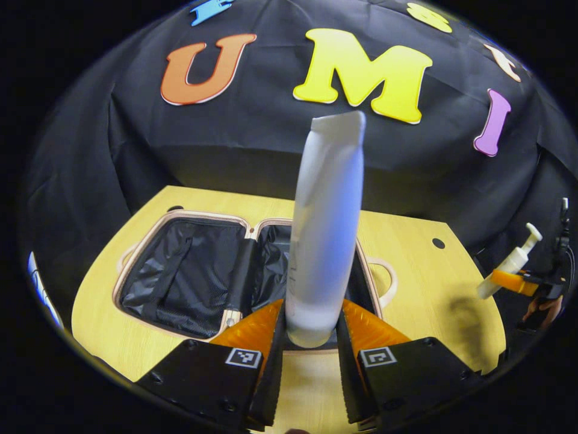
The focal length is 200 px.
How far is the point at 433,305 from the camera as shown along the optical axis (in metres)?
0.293

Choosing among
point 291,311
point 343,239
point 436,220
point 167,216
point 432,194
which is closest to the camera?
point 343,239

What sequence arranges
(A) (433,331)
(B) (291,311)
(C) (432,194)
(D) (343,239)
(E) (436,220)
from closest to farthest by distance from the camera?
(D) (343,239)
(B) (291,311)
(A) (433,331)
(C) (432,194)
(E) (436,220)

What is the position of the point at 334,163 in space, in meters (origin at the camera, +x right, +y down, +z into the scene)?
(0.017, -0.023, 0.069)

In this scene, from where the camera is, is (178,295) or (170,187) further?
(170,187)

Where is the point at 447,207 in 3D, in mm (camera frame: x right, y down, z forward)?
(561, -41, 507)

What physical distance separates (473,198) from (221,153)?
34.16 inches

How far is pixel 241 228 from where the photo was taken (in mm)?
394

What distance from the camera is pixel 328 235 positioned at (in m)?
0.076

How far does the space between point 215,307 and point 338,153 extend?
0.928 feet

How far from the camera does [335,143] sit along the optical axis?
6.8cm

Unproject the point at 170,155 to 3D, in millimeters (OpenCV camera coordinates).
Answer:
(-393, -223, 502)

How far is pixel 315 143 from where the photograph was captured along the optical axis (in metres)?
0.075

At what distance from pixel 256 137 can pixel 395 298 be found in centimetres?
54.6

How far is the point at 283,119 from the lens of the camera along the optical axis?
1.388ft

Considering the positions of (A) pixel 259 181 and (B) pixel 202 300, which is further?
(A) pixel 259 181

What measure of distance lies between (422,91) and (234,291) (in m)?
0.646

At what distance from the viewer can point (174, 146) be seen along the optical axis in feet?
1.577

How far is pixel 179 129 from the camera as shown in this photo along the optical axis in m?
0.448

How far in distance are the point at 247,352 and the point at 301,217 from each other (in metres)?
0.074

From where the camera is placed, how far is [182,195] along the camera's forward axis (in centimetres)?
55.3

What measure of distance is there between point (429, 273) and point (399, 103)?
1.658 ft

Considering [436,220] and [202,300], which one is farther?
[436,220]
